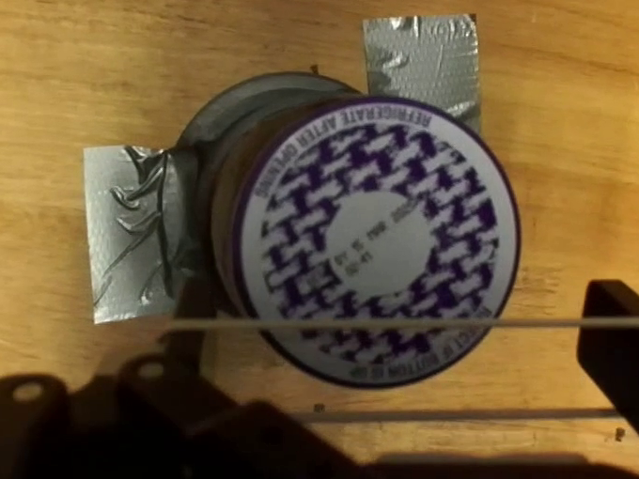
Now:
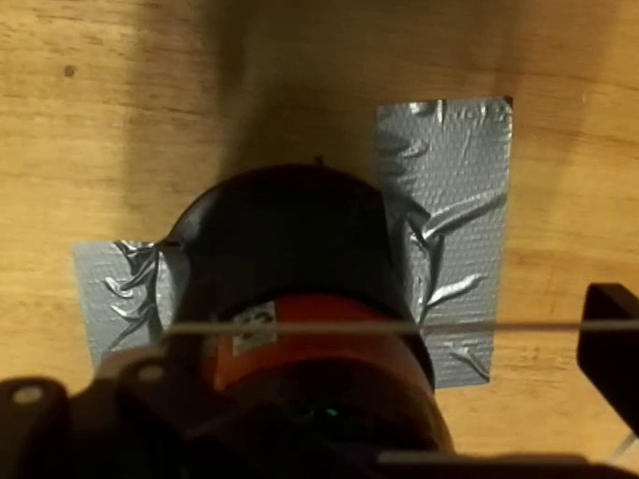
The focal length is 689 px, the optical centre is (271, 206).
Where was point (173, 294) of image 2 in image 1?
[180, 199]
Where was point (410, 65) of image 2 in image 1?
out of view
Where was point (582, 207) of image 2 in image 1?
[545, 120]
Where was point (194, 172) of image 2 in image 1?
[202, 78]
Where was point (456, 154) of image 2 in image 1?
[432, 67]
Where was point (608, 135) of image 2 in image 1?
[557, 53]
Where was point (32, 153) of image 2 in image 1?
[55, 56]
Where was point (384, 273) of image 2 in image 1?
moved
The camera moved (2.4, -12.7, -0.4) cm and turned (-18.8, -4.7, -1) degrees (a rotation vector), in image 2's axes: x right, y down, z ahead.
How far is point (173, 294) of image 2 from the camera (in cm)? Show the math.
Same point in image 1: (180, 199)
Lens distortion: small
Without the rotation = (180, 199) rotated by (18.8, 4.7, 1) degrees = (236, -37)
Disparity in y = -37 − 294 = -331 px
Pixels from centre = -37 − 206 = -243 px
Depth = (focal length × move down − pixels from centre × move ahead) ÷ disparity = (689 × (-12.7) − (-243) × (-0.4)) ÷ (-331) = (-8750.3 − 97.2) ÷ (-331) = -8847.5 ÷ (-331) = 26.7 cm
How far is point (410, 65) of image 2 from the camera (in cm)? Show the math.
Same point in image 1: out of view, so can't triangulate
Depth ≈ 23.7 cm
